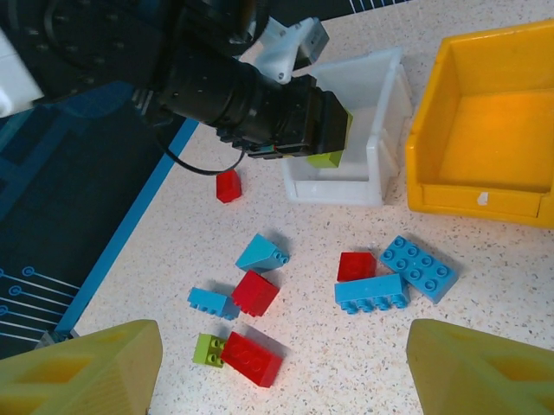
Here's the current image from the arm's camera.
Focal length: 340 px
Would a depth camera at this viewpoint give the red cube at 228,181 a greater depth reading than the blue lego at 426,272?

yes

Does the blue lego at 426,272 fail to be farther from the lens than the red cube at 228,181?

yes

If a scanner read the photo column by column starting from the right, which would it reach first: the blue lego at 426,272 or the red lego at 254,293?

the blue lego

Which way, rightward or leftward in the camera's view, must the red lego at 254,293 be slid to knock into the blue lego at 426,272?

rightward

